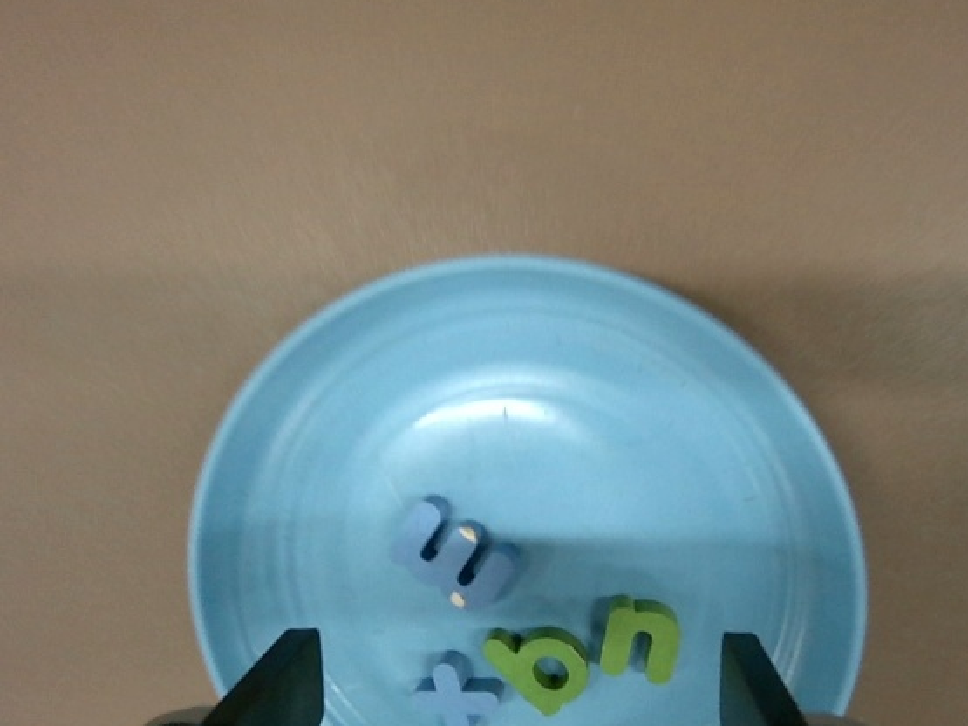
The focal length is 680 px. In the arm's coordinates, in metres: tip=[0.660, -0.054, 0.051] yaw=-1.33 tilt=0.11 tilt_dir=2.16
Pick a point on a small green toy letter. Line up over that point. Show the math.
Small green toy letter: pixel (513, 655)
Going straight down, the gripper lands at: (549, 586)
Offset right in the picture ≈ -0.011 m
Offset up in the picture ≈ -0.021 m
Picture right, in the arm's axes = (cos(yaw), sin(yaw)) = (cos(-1.33), sin(-1.33)) = (0.238, -0.971)
Picture up, in the arm's axes = (-sin(yaw), cos(yaw)) = (0.971, 0.238)
Move = offset right × picture right + offset up × picture up = -0.011 × (0.238, -0.971) + (-0.021) × (0.971, 0.238) = (-0.023, 0.006) m
New position = tip + move = (0.660, -0.054) + (-0.023, 0.006) = (0.637, -0.048) m
Distance to move = √((-0.023)² + 0.006²) = 0.024 m
Lined up before moving (within 0.02 m)? 0.024 ≥ 0.02, so no
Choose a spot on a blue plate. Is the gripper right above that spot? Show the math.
Blue plate: pixel (586, 416)
Going straight down, the gripper lands at: (549, 586)
Offset right in the picture ≈ 0.013 m
Offset up in the picture ≈ 0.056 m
Picture right, in the arm's axes = (cos(yaw), sin(yaw)) = (cos(-1.33), sin(-1.33)) = (0.238, -0.971)
Picture up, in the arm's axes = (-sin(yaw), cos(yaw)) = (0.971, 0.238)
Move = offset right × picture right + offset up × picture up = 0.013 × (0.238, -0.971) + 0.056 × (0.971, 0.238) = (0.057, 0.001) m
New position = tip + move = (0.660, -0.054) + (0.057, 0.001) = (0.717, -0.053) m
Distance to move = √(0.057² + 0.001²) = 0.057 m
Lined up (within 0.02 m)? 0.057 ≥ 0.02, so no
